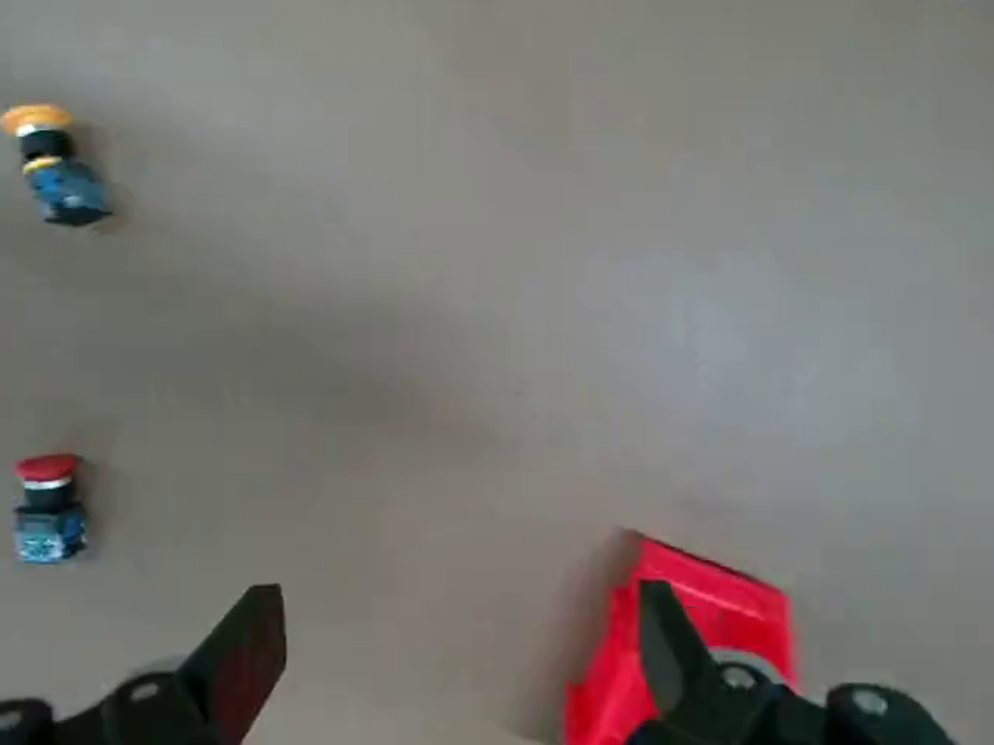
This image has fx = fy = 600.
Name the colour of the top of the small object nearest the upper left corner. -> Its top is orange-yellow.
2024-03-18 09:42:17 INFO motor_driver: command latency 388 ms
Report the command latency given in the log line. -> The command latency is 388 ms.
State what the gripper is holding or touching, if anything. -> Nothing is clearly held between the gripper's jaws, though the right jaw overlaps a red object and may be touching it.
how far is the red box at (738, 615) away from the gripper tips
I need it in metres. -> 0.355 m
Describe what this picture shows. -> Two black gripper jaws reach in over a plain greyish surface, with two small blue and black objects with brightly coloured tops on the left and a red plastic-looking object at the lower right.
